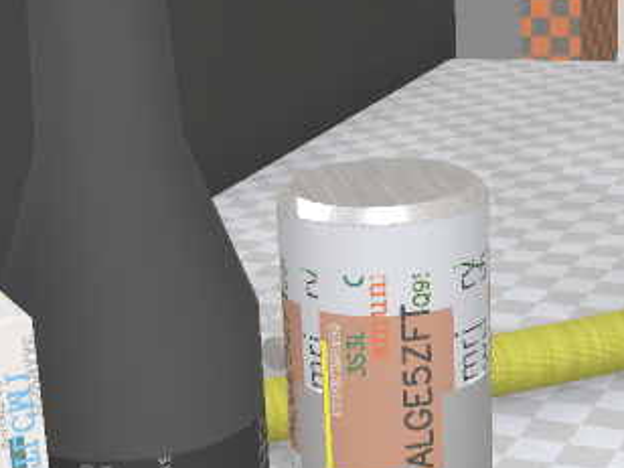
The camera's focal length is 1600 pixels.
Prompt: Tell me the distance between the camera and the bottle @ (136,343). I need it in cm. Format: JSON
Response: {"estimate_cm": 32.7}

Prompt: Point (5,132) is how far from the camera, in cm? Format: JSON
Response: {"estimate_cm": 76.0}

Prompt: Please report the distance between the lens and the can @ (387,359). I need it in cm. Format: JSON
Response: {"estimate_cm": 49.2}

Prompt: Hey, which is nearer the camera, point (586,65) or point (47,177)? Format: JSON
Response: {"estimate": "point (47,177)"}

